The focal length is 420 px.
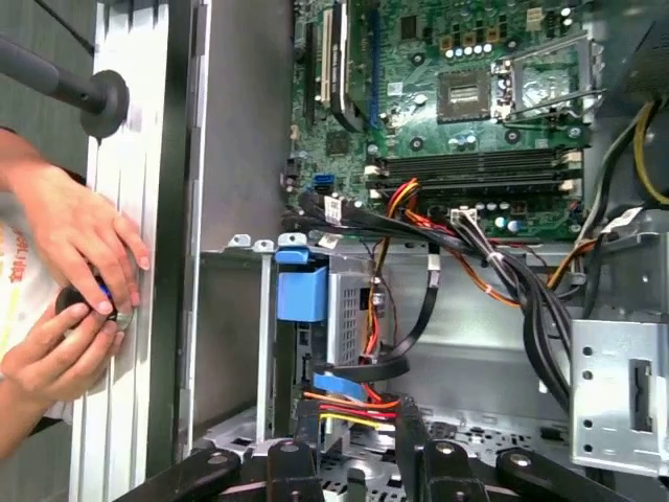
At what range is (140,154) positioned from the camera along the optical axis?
0.482 metres

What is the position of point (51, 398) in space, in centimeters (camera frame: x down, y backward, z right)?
(15.7, -44.9, -30.7)

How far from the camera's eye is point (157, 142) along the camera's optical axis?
474 millimetres

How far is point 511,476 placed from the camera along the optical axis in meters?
0.102

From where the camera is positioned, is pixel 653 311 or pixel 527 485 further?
pixel 653 311

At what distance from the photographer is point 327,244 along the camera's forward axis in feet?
1.031

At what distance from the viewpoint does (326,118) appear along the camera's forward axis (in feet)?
1.248

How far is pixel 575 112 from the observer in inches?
11.85

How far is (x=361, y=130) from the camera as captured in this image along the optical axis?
344 mm

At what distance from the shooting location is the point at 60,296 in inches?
17.24

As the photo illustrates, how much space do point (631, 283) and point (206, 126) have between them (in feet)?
0.835

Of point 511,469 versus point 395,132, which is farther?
point 395,132

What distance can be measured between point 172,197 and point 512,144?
0.253m

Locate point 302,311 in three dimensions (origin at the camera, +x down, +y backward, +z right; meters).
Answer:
(0.030, -0.225, -0.016)

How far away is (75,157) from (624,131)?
1.968 m

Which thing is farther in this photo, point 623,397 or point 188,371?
point 188,371

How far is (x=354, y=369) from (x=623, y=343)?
11.3 centimetres
